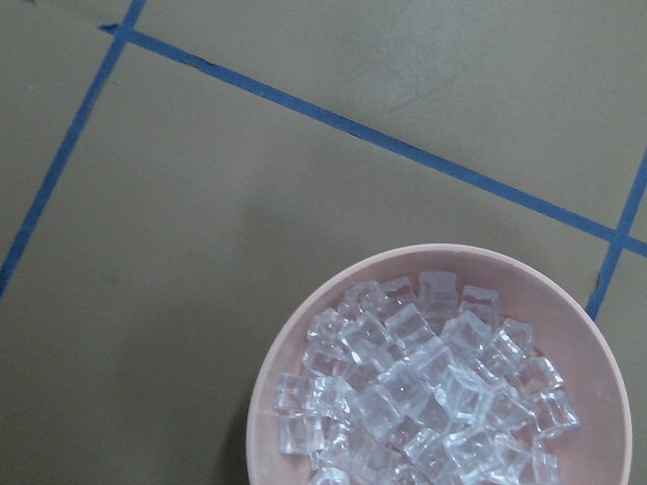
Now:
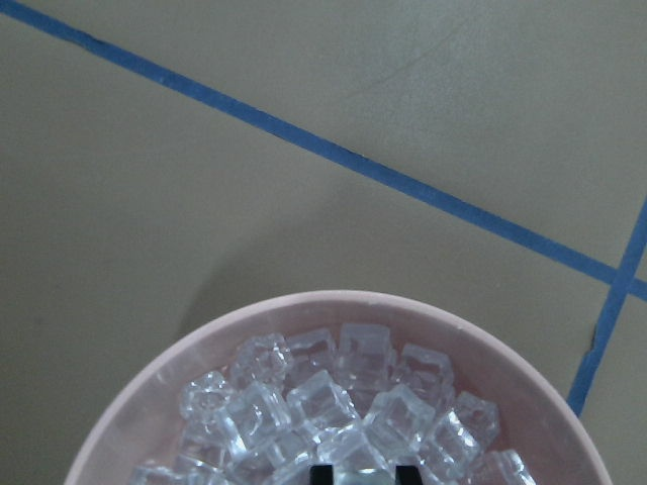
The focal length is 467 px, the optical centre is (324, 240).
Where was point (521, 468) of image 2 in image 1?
[551, 369]
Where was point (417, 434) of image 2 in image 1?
[480, 345]
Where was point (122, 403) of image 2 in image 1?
[294, 321]
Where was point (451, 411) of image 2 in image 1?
[501, 330]
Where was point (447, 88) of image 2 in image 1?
[483, 94]
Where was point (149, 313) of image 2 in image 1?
[262, 273]
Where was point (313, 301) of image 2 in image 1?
[416, 251]
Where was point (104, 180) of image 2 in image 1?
[222, 173]
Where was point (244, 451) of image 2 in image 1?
[359, 360]
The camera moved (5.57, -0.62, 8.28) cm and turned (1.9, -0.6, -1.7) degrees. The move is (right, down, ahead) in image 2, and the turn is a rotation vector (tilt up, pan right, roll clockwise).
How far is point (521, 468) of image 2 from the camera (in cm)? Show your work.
Match in image 1: (551, 369)
Lens distortion: small
With the camera's turn undone = (551, 369) rotated by (-1.9, 0.6, 1.7) degrees = (555, 393)
Disparity in y = 393 - 468 = -75 px
Pixels from centre = 393 - 240 = 153 px
Depth = (focal length × move down - pixels from centre × move ahead) / disparity = (467 × (-0.62) - 153 × 8.28) / (-75) = (-289.54 - 1266.84) / (-75) = -1556.38 / (-75) = 20.8 cm
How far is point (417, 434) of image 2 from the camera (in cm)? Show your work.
Match in image 1: (480, 345)
Lens distortion: small
With the camera's turn undone = (480, 345) rotated by (-1.9, 0.6, 1.7) degrees = (483, 367)
Disparity in y = 367 - 434 = -67 px
Pixels from centre = 367 - 240 = 127 px
Depth = (focal length × move down - pixels from centre × move ahead) / disparity = (467 × (-0.62) - 127 × 8.28) / (-67) = (-289.54 - 1051.56) / (-67) = -1341.1 / (-67) = 20.0 cm
